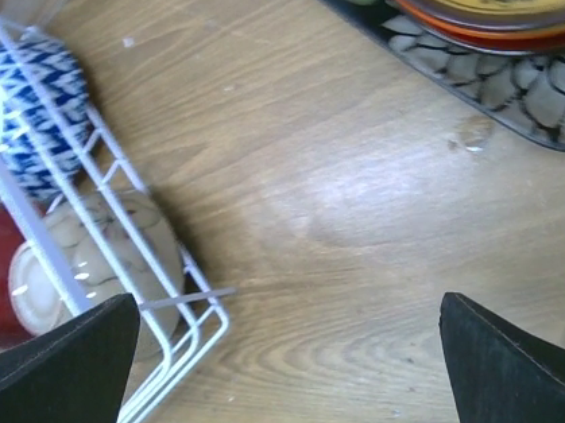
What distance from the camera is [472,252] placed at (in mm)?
240

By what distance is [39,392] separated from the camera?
0.317 ft

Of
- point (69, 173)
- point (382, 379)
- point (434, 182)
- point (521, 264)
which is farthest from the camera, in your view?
point (69, 173)

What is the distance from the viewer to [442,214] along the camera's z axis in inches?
9.73

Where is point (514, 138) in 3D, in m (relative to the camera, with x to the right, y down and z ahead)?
(0.101, -0.032, 0.226)

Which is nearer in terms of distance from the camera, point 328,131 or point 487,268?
point 487,268

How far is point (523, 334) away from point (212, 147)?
0.250 m

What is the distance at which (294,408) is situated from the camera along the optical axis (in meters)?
0.306

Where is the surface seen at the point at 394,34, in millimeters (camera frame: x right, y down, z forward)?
(49, -76, 230)

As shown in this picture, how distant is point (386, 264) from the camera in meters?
0.266

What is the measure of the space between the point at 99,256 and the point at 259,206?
0.303 ft

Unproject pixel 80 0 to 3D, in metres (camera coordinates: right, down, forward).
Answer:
(-0.144, -0.151, 0.391)

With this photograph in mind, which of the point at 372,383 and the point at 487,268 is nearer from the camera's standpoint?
the point at 487,268

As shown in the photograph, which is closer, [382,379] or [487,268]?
[487,268]

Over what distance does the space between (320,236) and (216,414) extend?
0.480ft

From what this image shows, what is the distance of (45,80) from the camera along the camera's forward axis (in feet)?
1.156

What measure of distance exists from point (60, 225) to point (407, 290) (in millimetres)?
193

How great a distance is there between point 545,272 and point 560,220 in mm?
24

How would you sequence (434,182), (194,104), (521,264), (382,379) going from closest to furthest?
(521,264) < (434,182) < (382,379) < (194,104)

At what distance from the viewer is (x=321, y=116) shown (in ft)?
0.925

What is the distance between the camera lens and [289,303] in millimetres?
303

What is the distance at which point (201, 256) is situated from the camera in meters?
0.340

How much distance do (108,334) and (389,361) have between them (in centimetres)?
17.7
